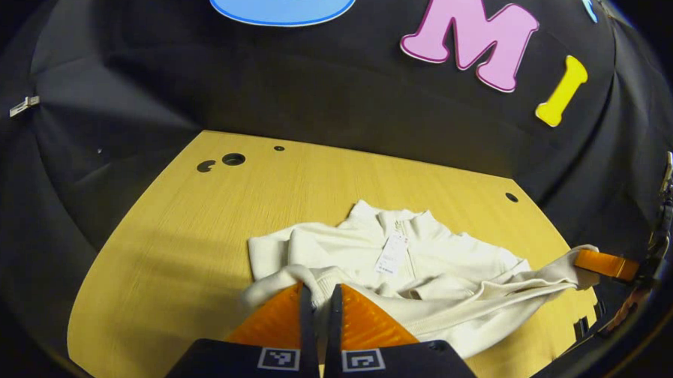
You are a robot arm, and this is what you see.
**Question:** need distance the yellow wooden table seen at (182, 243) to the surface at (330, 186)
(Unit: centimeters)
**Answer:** approximately 32.9 cm

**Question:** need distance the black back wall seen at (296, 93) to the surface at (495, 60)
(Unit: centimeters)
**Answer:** approximately 42.7 cm

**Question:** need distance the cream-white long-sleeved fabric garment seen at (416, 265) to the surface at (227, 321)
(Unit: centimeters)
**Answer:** approximately 30.7 cm

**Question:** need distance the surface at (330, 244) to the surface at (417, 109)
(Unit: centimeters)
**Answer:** approximately 35.2 cm

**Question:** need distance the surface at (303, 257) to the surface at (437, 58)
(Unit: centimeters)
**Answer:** approximately 45.3 cm

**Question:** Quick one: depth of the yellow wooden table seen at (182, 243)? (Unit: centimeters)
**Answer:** approximately 31.9 cm

